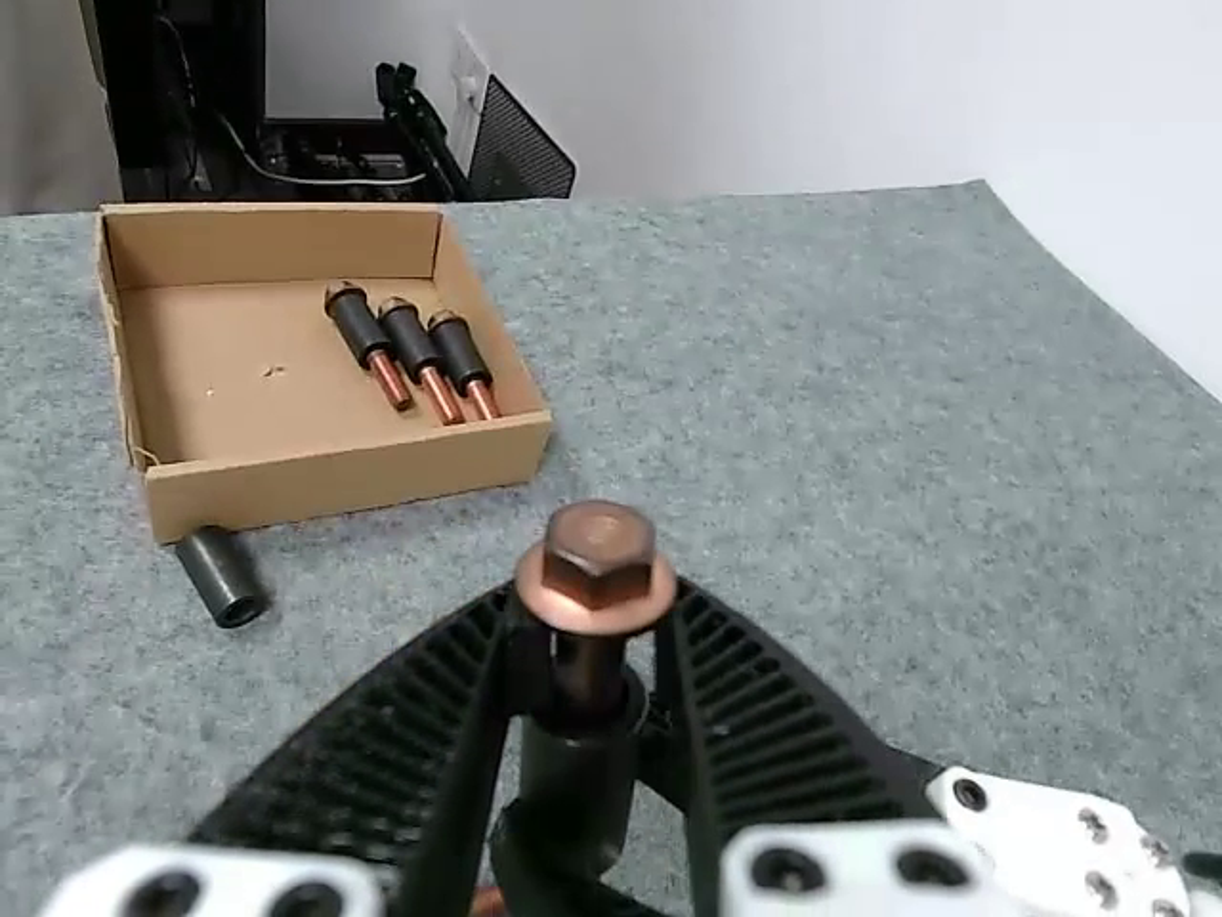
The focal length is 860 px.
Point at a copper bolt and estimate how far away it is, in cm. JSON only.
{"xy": [384, 371], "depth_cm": 39.2}
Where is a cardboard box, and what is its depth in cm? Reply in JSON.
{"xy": [256, 425], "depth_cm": 38.1}
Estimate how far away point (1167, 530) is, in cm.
44.3
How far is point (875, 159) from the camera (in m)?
0.775
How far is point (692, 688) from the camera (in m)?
0.104
